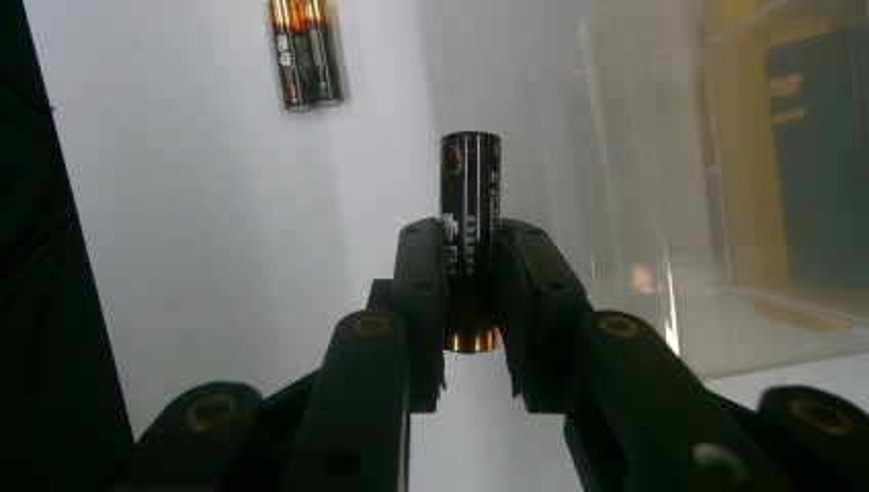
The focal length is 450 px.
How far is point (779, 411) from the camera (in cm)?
5.8
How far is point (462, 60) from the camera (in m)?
0.22
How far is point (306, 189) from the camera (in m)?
0.22
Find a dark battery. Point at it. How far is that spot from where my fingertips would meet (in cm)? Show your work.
Where the fingertips would meet: pixel (468, 271), depth ≈ 11.2 cm
Dark battery: pixel (298, 76), depth ≈ 20.5 cm
Forward = object depth - fingertip depth = 20.5 - 11.2 = 9.3 cm
Right of the fingertips ≈ -7.1 cm
Down from the fingertips ≈ -8.5 cm
Total distance = √(forward² + right² + down²) = √(9.3² + (-7.1)² + (-8.5)²) = 14.5 cm
